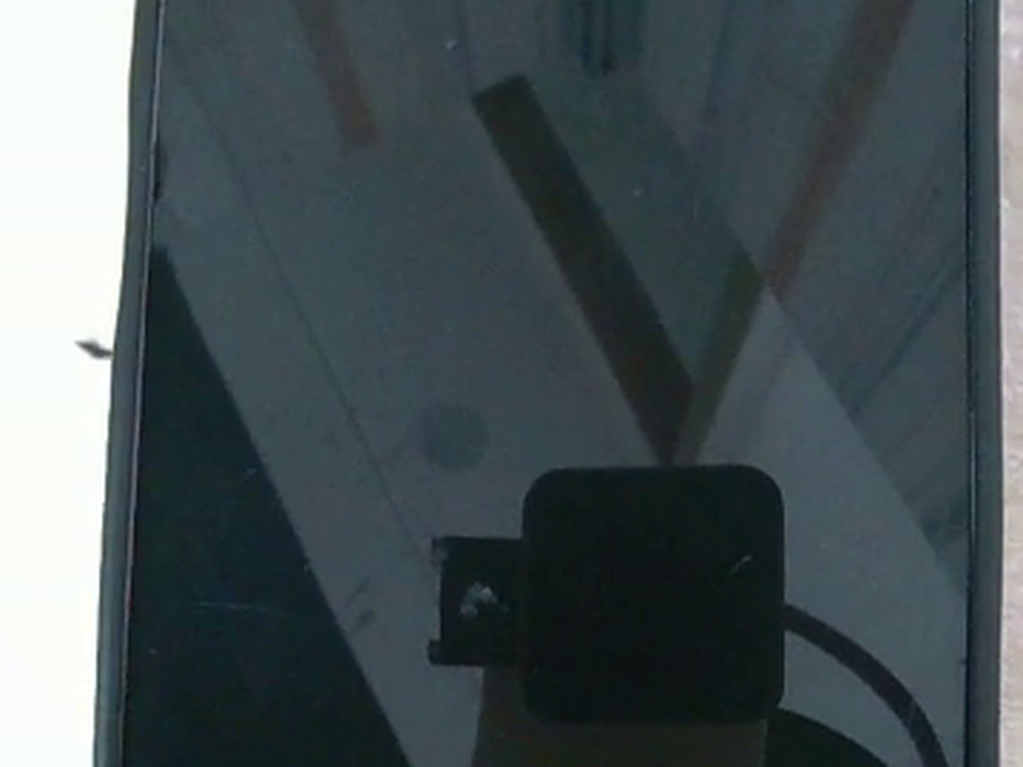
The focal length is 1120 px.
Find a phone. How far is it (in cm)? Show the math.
Position in the image: (547, 742)
Endpoints: (112, 512), (996, 512)
Size in the image = 996 - 112 = 884 px
Physical size ≈ 7.1 cm
Depth = focal length · physical size / size in the image = 1120 · 7.1 / 884 = 9.0 cm
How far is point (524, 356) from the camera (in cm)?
9.0
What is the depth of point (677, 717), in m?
0.087
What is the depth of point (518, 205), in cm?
9.1
